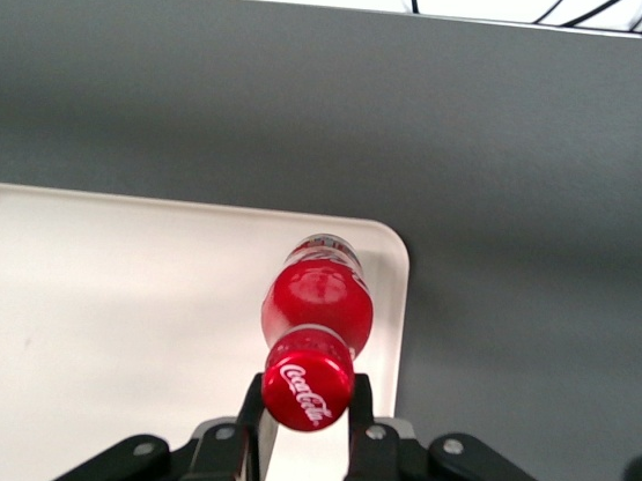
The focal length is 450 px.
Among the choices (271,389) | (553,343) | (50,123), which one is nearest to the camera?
(271,389)

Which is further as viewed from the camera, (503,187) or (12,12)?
(12,12)

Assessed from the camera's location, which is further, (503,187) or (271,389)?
(503,187)

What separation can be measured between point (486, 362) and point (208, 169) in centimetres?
27.9

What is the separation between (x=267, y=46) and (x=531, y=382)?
13.96 inches

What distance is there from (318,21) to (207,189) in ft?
0.560

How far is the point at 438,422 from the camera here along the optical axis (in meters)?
0.356

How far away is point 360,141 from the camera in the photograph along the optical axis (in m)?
0.372

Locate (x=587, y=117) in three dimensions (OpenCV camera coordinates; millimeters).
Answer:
(223, -103, 365)

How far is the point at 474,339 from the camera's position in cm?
35.9

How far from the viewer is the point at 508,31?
371 mm

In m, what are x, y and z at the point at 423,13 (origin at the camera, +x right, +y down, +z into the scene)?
(0.089, -0.197, 0.383)

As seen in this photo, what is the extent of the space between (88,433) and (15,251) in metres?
0.164

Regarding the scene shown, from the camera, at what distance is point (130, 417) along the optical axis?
0.367 meters

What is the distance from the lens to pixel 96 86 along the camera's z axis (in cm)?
38.4

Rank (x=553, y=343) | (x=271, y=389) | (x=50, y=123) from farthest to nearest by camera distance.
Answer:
(x=50, y=123) > (x=553, y=343) > (x=271, y=389)

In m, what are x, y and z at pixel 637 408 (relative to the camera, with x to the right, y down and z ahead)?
(0.258, 0.137, 0.350)

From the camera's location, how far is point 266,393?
0.411 feet

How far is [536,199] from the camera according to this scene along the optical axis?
363 mm

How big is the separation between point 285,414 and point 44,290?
335mm

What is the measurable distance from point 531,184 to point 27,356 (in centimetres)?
44.4

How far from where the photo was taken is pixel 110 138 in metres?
0.381
